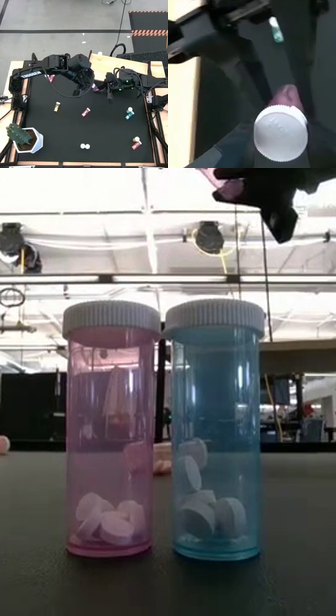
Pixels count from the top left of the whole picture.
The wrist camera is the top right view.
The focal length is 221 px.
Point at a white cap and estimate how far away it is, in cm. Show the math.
Location: (281, 133)
Opposite edges: (280, 105), (280, 162)
Span in pixels = 162 − 105 = 57 px
Physical span ≈ 2.7 cm
Depth = focal length × physical span / span in pixels = 221 × 2.7 / 57 = 10.5 cm
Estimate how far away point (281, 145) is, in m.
0.103
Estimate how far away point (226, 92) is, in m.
0.466
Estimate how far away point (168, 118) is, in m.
0.304
